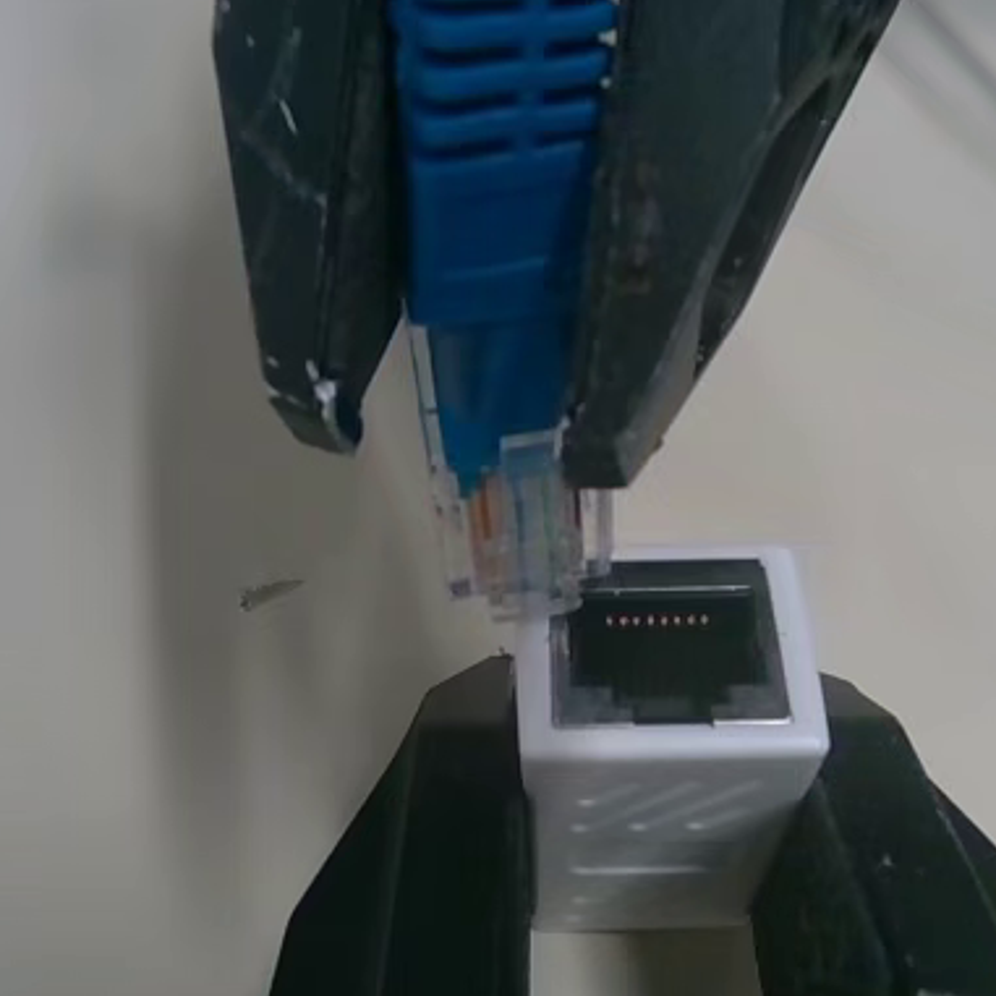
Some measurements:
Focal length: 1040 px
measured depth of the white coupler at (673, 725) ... 7cm
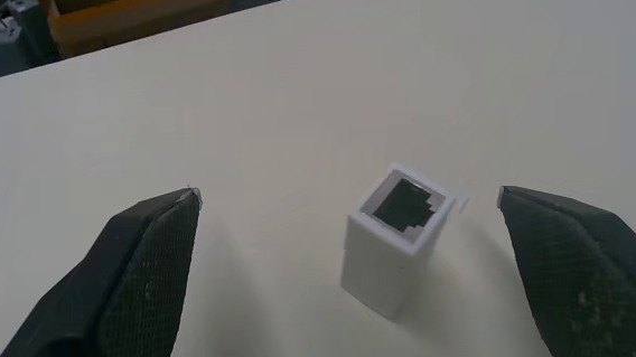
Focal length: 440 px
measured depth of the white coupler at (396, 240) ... 9cm
